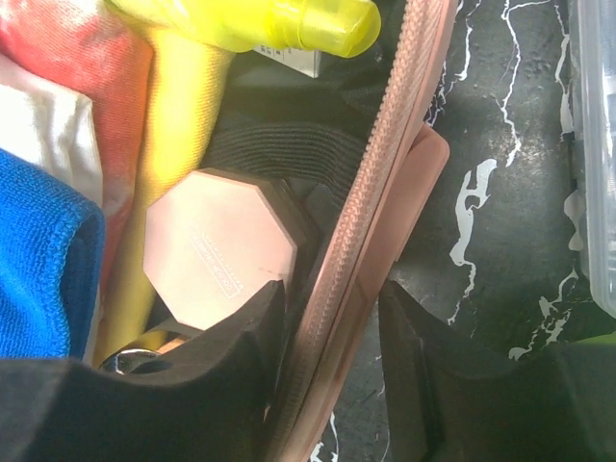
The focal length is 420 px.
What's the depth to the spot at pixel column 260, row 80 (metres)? Its depth is about 0.169 metres.
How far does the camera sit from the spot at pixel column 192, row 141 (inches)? Estimated at 6.4 inches.
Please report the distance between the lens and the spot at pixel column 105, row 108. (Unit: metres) The camera is 0.147 metres from the spot at pixel column 105, row 108.
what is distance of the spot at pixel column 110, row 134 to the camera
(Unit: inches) I'd say 6.0 inches.
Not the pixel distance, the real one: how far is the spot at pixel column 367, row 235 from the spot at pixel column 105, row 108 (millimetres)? It's about 103 millimetres.
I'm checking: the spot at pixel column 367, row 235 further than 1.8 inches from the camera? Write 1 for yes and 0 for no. 1
